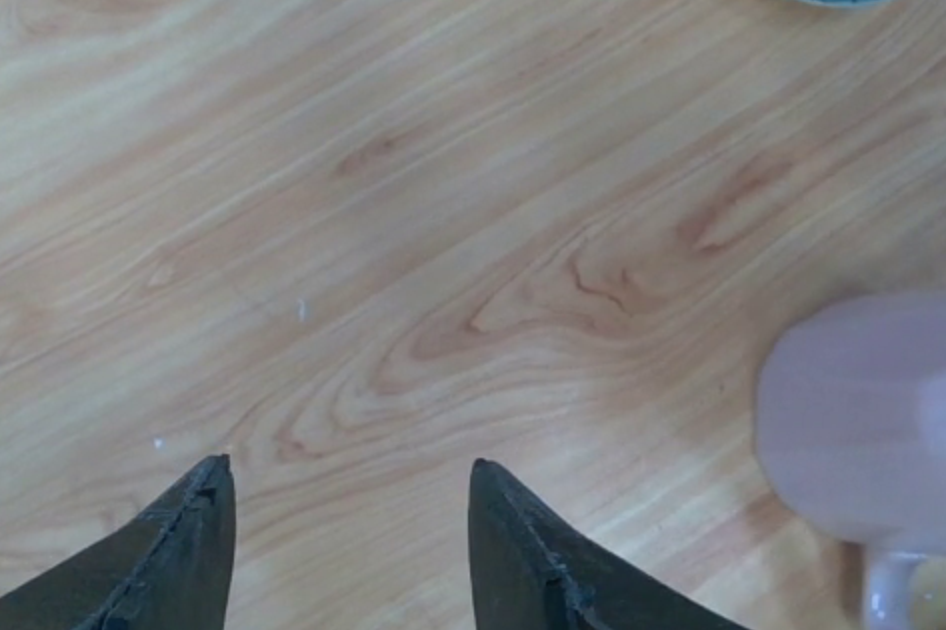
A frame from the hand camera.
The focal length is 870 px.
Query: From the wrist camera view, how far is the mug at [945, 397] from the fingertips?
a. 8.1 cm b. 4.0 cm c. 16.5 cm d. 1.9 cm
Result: c
